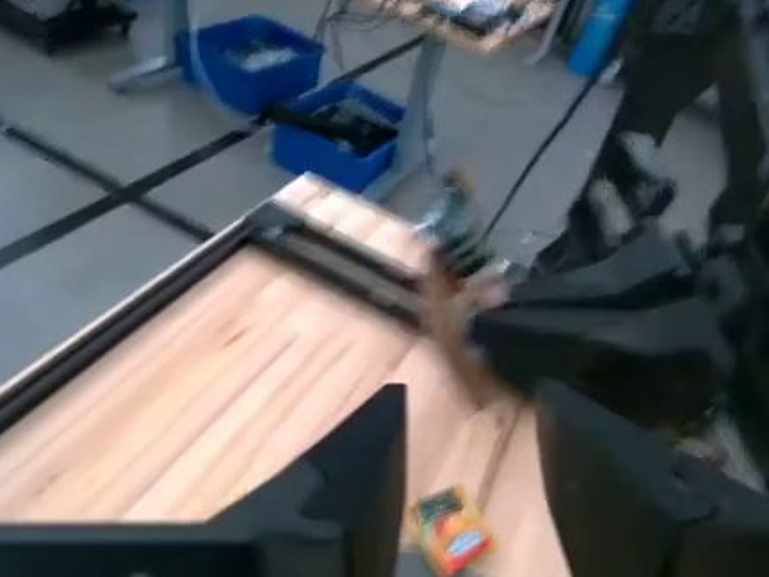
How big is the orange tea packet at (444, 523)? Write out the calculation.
Physical size ≈ 7.0 cm
Opposite edges: (429, 497), (469, 564)
Apparent size = √((469 - 429)² + (564 - 497)²) = 78 px
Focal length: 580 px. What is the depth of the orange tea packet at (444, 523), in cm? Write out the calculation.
Distance from the camera = focal length × physical size / apparent size = 580 × 7.0 / 78 = 52.1 cm
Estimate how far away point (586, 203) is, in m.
0.280
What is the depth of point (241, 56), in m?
2.702
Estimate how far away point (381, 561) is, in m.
0.079
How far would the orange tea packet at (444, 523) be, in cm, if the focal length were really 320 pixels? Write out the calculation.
Distance from the camera = focal length × physical size / apparent size = 320 × 7.0 / 78 = 28.7 cm
